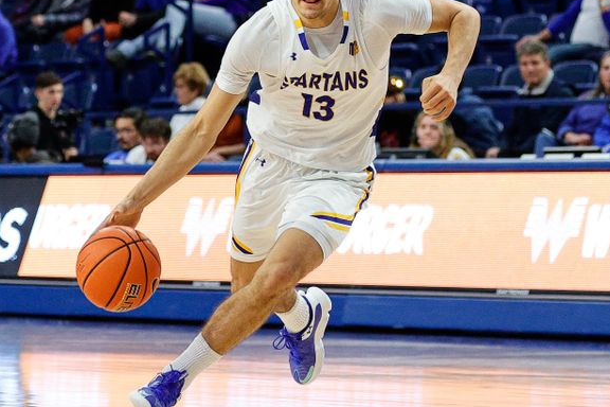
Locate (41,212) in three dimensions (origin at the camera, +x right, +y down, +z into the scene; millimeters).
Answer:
(-2275, 78, 12907)

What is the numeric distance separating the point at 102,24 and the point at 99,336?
684 centimetres

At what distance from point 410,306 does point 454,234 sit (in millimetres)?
652

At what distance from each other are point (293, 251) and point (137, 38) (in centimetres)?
1103

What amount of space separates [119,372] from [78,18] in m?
10.5

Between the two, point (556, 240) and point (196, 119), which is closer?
point (196, 119)

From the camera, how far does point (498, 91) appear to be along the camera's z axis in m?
13.5

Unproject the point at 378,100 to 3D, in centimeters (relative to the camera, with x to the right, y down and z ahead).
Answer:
(33, -46, 664)

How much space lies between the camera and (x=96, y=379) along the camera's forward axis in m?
7.87

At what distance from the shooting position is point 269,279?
19.4ft

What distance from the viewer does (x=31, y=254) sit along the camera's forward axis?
12859 millimetres

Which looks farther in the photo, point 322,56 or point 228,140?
point 228,140

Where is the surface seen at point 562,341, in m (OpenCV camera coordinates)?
(1.84, 0.98, 10.70)

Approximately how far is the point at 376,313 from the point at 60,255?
9.68 ft

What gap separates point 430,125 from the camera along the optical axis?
11.9 m

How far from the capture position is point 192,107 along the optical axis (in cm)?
1349

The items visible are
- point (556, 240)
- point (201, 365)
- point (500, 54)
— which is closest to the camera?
point (201, 365)

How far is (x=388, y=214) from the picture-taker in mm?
11356

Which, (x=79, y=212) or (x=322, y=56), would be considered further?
(x=79, y=212)

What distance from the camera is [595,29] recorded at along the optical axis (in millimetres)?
14027

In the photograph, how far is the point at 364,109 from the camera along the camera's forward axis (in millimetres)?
6571

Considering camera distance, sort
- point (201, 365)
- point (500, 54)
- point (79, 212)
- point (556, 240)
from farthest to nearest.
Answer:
point (500, 54)
point (79, 212)
point (556, 240)
point (201, 365)

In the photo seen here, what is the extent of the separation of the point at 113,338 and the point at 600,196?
3651 mm
